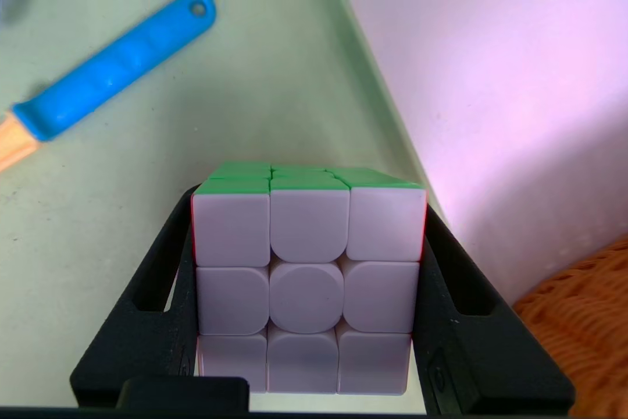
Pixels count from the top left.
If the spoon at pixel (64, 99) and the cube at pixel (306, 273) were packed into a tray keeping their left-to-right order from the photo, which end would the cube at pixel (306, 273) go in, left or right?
Right

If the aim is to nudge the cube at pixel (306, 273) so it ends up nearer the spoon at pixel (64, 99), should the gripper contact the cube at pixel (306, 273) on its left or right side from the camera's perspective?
Right

